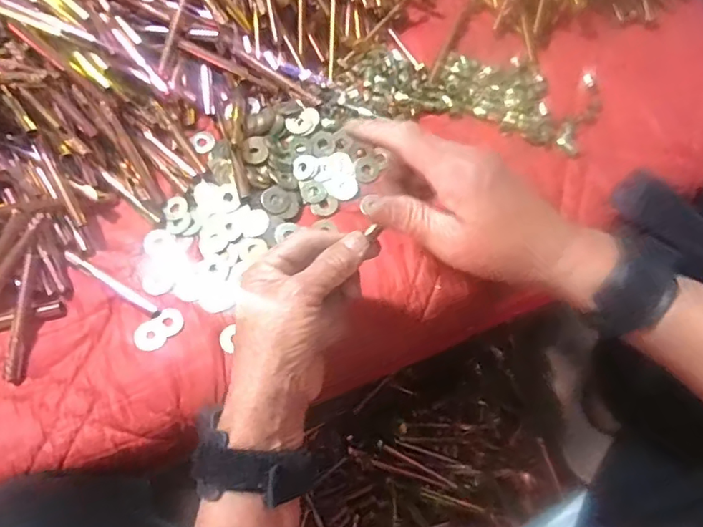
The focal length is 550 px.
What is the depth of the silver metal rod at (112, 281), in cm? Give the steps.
Opposite edges: (64, 252), (159, 314)
True size ≈ 8.6 cm
Apparent size = √((159 - 64)² + (314 - 252)²) = 113 px
Depth = focal length · true size / apparent size = 550 · 8.6 / 113 = 41.9 cm
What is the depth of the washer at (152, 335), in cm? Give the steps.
Opposite edges: (132, 335), (167, 335)
True size ≈ 2.5 cm
Apparent size = 167 - 132 = 35 px
Depth = focal length · true size / apparent size = 550 · 2.5 / 35 = 39.3 cm
